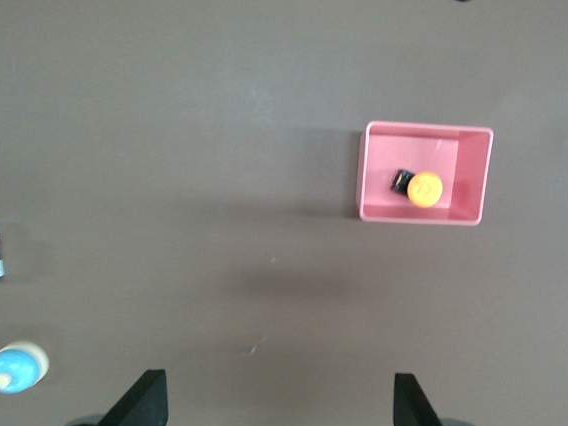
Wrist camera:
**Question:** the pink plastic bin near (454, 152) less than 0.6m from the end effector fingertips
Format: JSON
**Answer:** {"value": true}

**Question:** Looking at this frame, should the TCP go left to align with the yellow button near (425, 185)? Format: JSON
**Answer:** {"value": false}

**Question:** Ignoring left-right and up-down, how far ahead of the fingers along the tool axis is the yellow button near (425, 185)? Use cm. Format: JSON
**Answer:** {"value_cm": 27.6}

